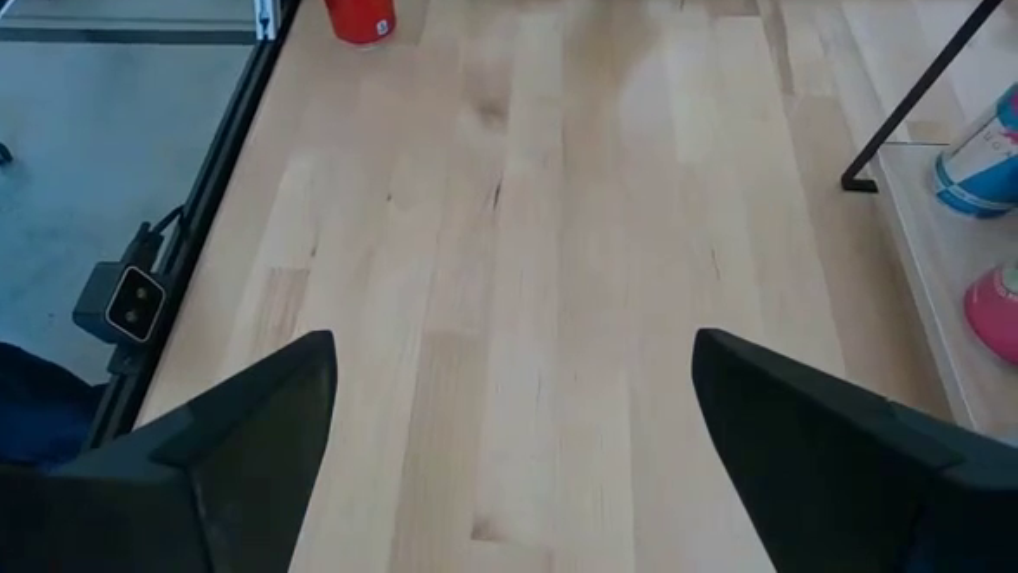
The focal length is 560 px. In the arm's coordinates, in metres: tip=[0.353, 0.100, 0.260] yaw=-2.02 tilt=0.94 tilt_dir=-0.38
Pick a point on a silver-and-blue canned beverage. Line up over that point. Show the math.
Silver-and-blue canned beverage: at (977, 163)
Going straight down, the gripper lands at: (522, 535)
Gap right in the image ≈ 0.288 m
Gap up in the image ≈ 0.193 m
Image right, in the arm's axes = (cos(yaw), sin(yaw)) = (cos(-2.02), sin(-2.02)) = (-0.434, -0.901)
Image up, in the arm's axes = (-sin(yaw), cos(yaw)) = (0.901, -0.434)
Move = gap right * image right + gap up * image up = 0.288 * (-0.434, -0.901) + 0.193 * (0.901, -0.434) = (0.049, -0.343) m
New position = tip + move = (0.353, 0.100) + (0.049, -0.343) = (0.402, -0.243) m
Distance to move = sqrt(0.049^2 + (-0.343)^2) = 0.346 m
Already lined up (within 0.02 m)? 0.346 >= 0.02, so no
